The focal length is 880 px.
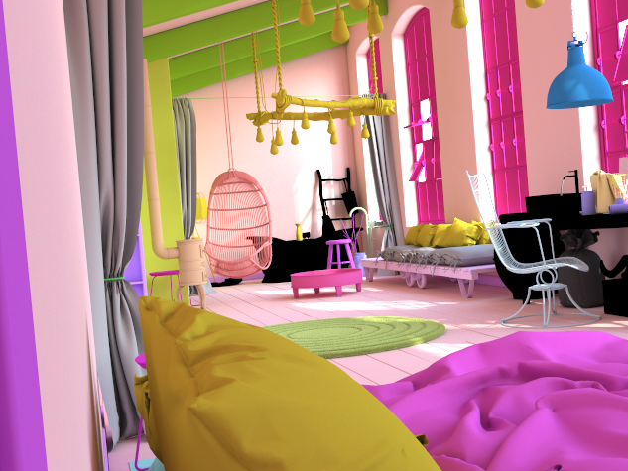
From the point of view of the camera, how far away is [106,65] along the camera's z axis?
4291 mm

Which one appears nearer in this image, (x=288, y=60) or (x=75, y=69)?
(x=75, y=69)

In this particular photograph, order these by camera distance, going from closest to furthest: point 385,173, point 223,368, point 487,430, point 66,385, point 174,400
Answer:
1. point 66,385
2. point 223,368
3. point 174,400
4. point 487,430
5. point 385,173

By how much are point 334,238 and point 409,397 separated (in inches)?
436

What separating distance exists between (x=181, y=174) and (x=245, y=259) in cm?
257

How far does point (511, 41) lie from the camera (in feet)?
32.0

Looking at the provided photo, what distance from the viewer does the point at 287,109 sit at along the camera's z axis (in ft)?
48.5

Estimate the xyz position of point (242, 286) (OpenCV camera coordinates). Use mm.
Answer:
(-1079, 767, 13373)

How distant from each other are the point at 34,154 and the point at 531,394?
230cm

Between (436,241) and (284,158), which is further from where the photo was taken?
(284,158)

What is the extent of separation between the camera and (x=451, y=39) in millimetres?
10776

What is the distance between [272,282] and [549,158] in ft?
19.0

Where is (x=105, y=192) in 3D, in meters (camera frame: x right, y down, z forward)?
(-1.01, -0.21, 4.31)

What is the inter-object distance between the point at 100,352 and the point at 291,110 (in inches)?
435

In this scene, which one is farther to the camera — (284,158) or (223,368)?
(284,158)

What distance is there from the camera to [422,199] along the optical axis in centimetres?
1280

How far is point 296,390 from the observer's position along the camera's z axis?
1.32 meters

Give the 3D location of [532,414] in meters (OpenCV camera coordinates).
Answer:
(0.57, 0.47, 2.26)

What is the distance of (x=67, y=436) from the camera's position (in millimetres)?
556

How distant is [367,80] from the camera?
48.0 ft

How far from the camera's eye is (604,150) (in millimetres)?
8138

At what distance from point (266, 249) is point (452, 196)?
246 centimetres

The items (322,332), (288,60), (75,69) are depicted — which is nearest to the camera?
(75,69)
